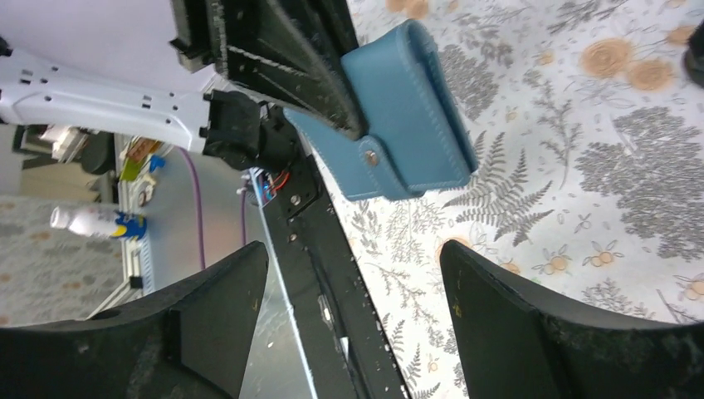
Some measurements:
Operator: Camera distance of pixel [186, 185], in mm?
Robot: Roughly 731 millimetres from the viewpoint.
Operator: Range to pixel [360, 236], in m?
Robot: It's 0.457 metres away.
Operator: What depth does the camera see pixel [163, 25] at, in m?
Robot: Approximately 0.633 metres.
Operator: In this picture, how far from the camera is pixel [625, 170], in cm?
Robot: Approximately 30.9 centimetres.
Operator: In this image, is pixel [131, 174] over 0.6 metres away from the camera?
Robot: Yes
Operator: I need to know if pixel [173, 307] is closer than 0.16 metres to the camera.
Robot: Yes
